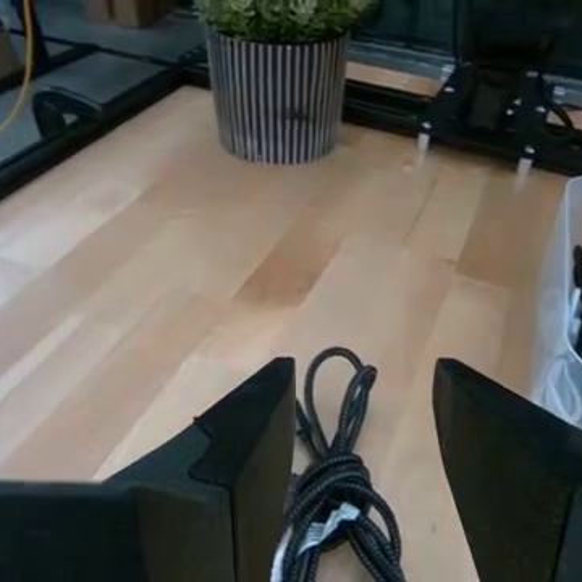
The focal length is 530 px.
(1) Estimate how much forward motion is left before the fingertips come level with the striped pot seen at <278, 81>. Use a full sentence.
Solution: Counting only the direction the gripper points, the striped pot seen at <278, 81> is ahead of the jaw tips by 41.0 cm.
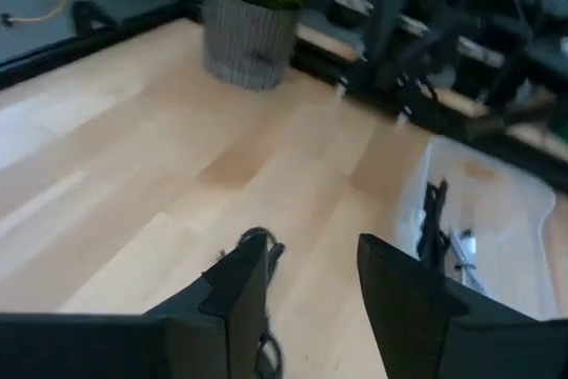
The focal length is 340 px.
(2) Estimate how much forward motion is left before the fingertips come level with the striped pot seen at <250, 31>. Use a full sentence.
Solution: Counting only the direction the gripper points, the striped pot seen at <250, 31> is ahead of the jaw tips by 38.2 cm.
